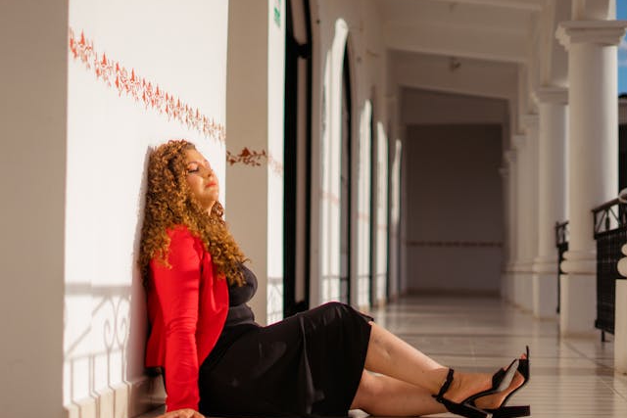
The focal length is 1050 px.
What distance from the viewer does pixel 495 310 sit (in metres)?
16.4

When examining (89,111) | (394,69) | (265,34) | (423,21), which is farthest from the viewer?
(394,69)

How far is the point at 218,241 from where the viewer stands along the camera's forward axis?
4113 millimetres

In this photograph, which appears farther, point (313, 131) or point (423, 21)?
point (423, 21)

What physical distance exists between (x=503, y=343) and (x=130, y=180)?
5395 mm

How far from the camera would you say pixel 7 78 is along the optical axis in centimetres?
326

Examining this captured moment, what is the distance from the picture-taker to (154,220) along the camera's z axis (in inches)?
163

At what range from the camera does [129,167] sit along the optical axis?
3.97 m

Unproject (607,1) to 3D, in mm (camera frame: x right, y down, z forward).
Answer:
(2655, -1873, 9495)

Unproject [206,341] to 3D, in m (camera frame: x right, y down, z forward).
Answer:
(-0.41, 0.51, 4.03)

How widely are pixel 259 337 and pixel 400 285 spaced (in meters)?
22.2

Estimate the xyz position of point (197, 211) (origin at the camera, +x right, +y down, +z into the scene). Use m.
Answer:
(-0.46, 0.01, 4.14)

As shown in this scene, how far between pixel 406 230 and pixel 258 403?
979 inches

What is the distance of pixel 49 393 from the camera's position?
325 cm

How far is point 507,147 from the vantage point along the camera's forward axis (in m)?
24.0

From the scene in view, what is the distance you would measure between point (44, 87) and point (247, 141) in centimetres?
348

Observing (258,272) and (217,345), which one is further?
(258,272)

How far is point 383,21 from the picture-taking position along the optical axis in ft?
60.6

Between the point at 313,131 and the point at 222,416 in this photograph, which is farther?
the point at 313,131

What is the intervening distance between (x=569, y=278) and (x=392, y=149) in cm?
1279

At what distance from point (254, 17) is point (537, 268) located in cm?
786

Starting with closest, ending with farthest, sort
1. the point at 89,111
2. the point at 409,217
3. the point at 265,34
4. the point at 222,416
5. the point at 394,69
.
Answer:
the point at 89,111 < the point at 222,416 < the point at 265,34 < the point at 394,69 < the point at 409,217

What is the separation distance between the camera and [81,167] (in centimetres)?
339
